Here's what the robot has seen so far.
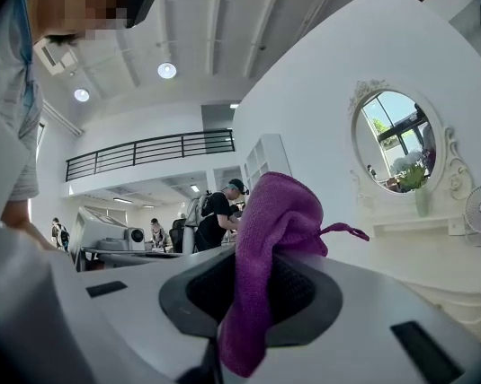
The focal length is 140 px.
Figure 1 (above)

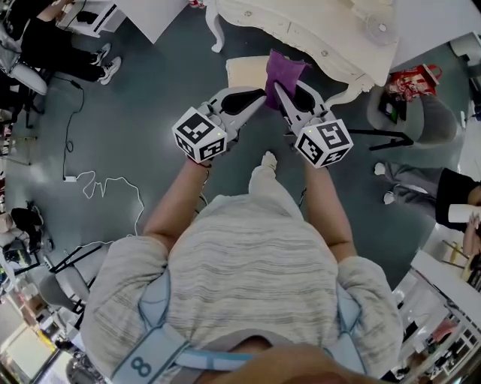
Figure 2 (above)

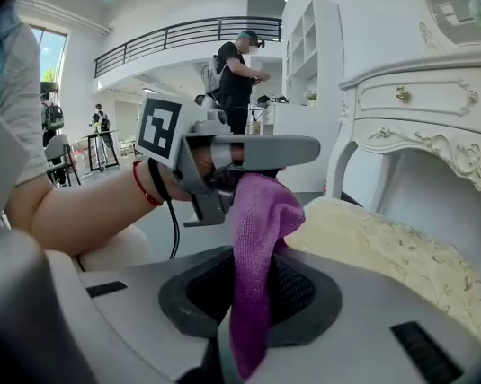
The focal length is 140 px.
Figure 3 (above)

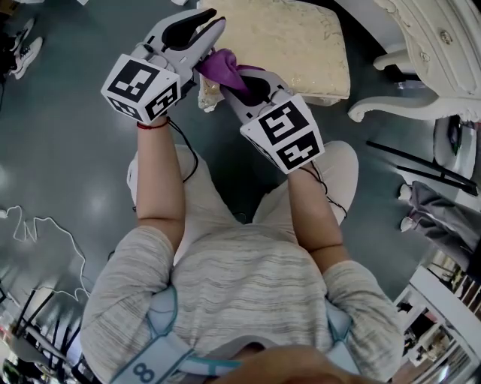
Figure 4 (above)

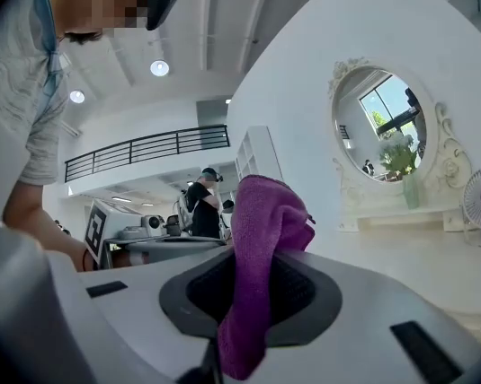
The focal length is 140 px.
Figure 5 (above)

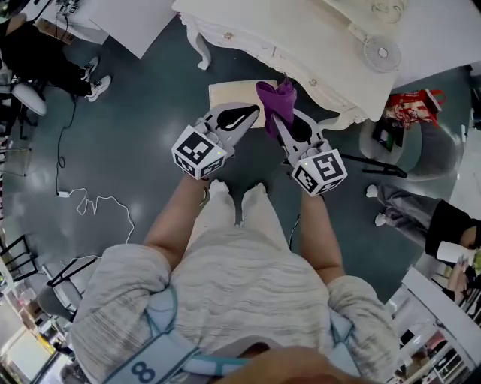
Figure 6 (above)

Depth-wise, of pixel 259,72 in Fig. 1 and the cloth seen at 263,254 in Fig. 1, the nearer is the cloth seen at 263,254 in Fig. 1.
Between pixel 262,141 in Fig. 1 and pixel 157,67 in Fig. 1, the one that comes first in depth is pixel 262,141 in Fig. 1.
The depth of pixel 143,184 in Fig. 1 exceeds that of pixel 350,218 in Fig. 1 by 2.88 meters.
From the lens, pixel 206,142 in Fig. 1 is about 3.89 meters away.
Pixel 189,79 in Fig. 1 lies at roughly 3.83 meters from the camera.
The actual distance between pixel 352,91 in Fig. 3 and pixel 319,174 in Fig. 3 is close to 0.85 meters.
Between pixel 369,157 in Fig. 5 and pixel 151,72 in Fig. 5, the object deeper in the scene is pixel 151,72 in Fig. 5.
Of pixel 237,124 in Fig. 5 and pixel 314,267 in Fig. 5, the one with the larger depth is pixel 237,124 in Fig. 5.
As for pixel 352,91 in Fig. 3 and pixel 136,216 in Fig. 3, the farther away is pixel 352,91 in Fig. 3.
